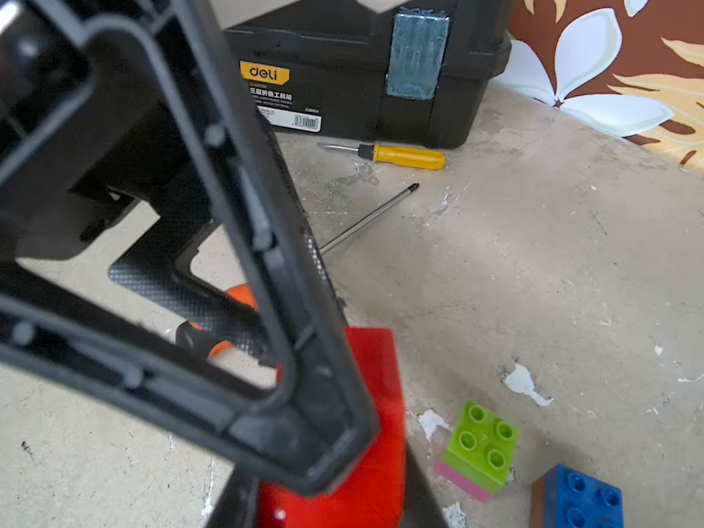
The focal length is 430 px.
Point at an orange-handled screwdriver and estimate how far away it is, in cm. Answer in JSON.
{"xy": [405, 156], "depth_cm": 43.6}
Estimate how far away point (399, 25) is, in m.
0.36
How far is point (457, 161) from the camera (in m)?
0.45
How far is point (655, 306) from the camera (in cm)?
34.2
